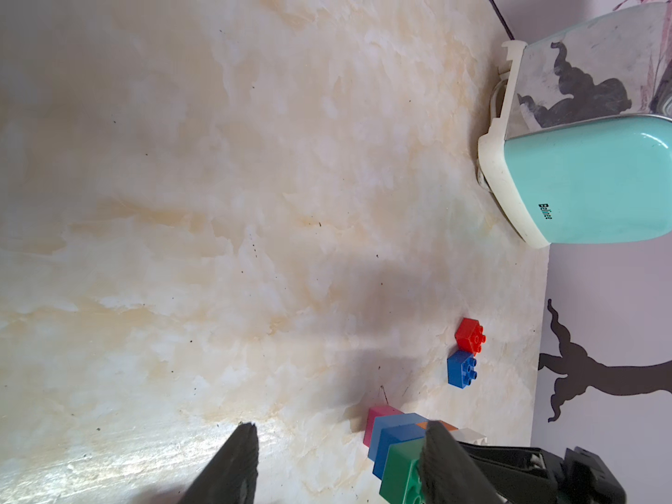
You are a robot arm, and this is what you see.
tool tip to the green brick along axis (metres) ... 0.057
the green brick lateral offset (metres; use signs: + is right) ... +0.041
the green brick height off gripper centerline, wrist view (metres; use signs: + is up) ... -0.123
